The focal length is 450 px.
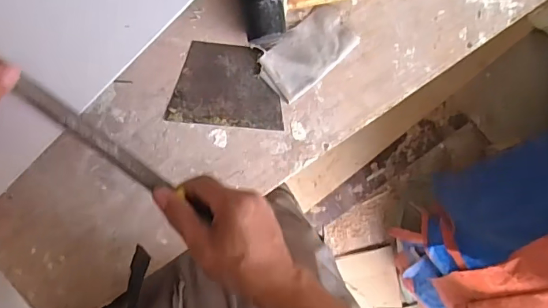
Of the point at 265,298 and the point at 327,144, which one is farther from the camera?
the point at 327,144

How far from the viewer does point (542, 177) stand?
3.958ft

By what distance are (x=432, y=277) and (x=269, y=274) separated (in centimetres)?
96.6

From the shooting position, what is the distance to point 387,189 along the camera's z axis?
1.50 m

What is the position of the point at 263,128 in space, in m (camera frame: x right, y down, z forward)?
(-0.015, -0.032, 0.568)

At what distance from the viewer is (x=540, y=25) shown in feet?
4.84

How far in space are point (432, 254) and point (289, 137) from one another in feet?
2.43

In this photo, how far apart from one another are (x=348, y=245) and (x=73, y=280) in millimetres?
1058

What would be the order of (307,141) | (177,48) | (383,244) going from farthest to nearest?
(383,244) → (307,141) → (177,48)

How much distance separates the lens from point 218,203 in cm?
41.3

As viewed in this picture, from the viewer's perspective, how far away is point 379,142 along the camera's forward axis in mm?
1450

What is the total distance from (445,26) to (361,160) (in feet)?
2.86

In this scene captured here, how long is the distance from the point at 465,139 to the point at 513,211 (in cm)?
29.6

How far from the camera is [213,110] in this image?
1.813 feet

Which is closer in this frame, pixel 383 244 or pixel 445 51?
pixel 445 51

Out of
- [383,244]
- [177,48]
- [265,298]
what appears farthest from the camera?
[383,244]

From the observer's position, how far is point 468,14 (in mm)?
596

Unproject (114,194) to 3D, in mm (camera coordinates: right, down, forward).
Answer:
(-198, 50, 546)

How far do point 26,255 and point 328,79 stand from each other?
17.10 inches

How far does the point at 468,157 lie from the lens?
1.49 meters

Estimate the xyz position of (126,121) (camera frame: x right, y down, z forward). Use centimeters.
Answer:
(-18.1, -3.9, 53.4)

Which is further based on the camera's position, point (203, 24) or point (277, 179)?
point (277, 179)

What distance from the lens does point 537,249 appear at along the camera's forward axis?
1018 mm
